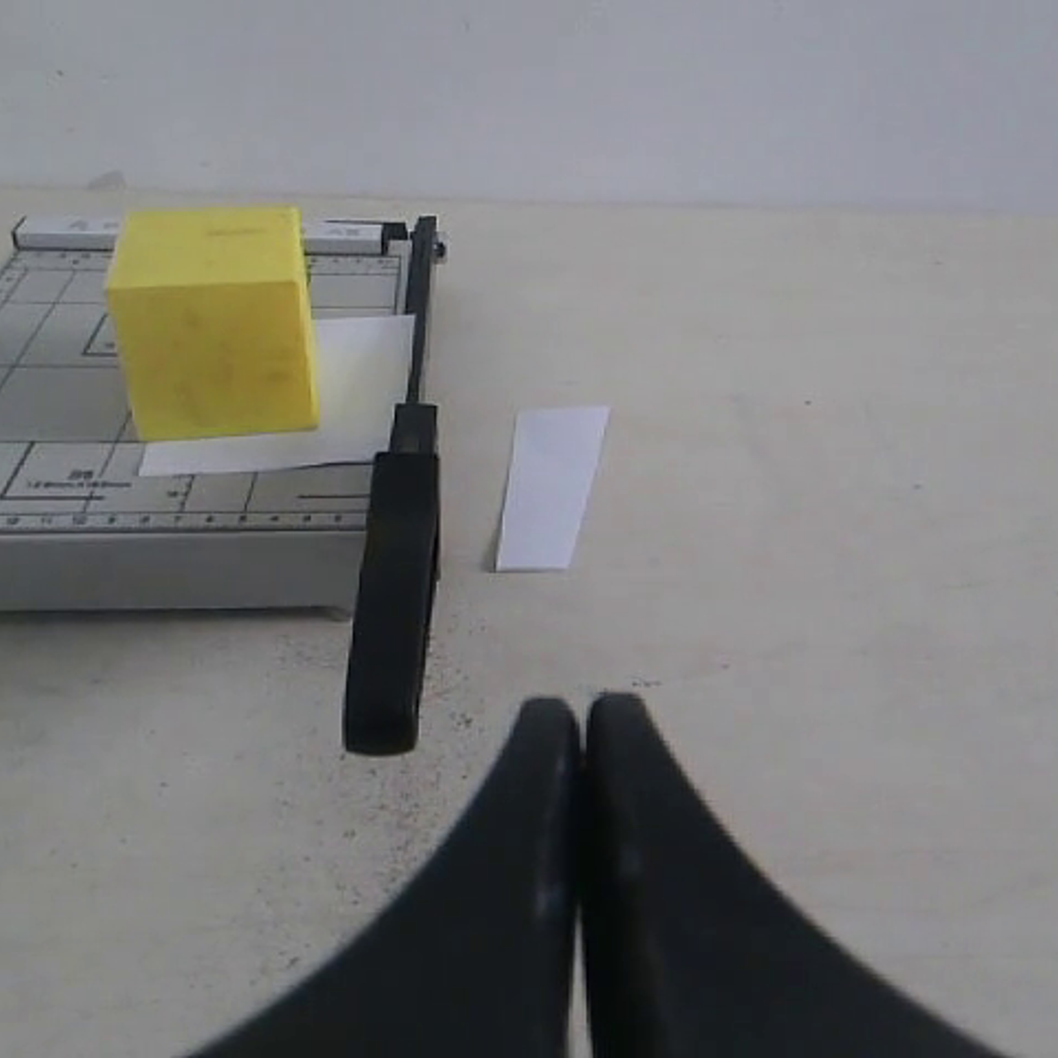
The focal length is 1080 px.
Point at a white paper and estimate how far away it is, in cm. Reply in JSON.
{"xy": [556, 439], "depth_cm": 46.1}
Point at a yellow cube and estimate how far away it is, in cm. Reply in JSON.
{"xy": [208, 285], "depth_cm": 35.1}
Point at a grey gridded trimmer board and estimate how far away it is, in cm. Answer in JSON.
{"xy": [23, 508], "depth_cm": 35.1}
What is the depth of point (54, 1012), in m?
0.263
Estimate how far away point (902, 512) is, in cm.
43.3
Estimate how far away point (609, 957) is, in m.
0.089
